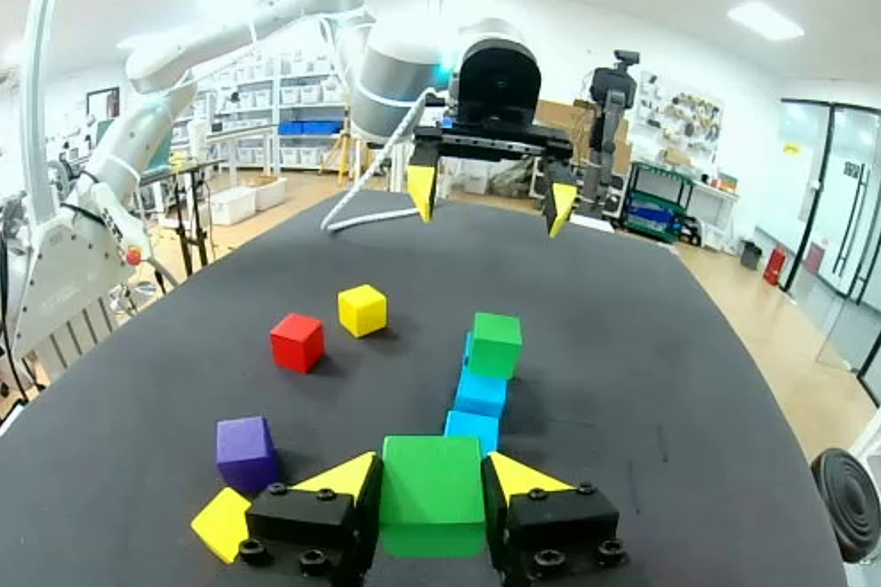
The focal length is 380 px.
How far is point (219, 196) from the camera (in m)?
2.664
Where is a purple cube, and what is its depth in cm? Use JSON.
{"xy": [246, 454], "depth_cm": 16.4}
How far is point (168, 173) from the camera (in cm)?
99.3
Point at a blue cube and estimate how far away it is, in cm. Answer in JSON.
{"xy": [460, 424], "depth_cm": 20.5}
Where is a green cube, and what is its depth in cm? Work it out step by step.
Pixel: (495, 338)
Endpoints: (491, 375), (500, 315)
Size in the image = sqrt((500 - 491)^2 + (375 - 315)^2) = 61 px
Real size ≈ 4.0 cm
Distance = focal length * real size / size in the image = 380 * 4.0 / 61 = 24.9 cm
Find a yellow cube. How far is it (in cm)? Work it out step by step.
Pixel: (360, 303)
Endpoints: (341, 318), (386, 302)
Size in the image = sqrt((386 - 341)^2 + (318 - 302)^2) = 48 px
Real size ≈ 4.1 cm
Distance = focal length * real size / size in the image = 380 * 4.1 / 48 = 32.5 cm
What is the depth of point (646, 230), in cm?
348.2
